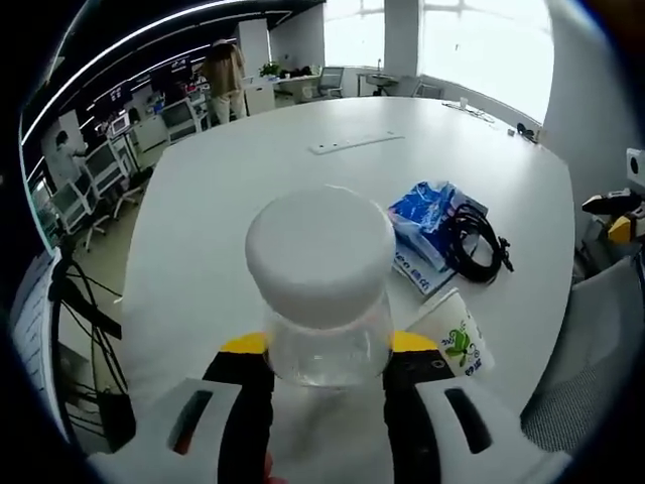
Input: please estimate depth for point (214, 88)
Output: 168.4 cm
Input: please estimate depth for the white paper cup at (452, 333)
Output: 12.9 cm
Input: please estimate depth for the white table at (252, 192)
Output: 35.9 cm
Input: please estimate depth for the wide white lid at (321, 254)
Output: 4.6 cm
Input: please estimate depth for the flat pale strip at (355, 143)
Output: 48.8 cm
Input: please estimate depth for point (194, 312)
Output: 20.3 cm
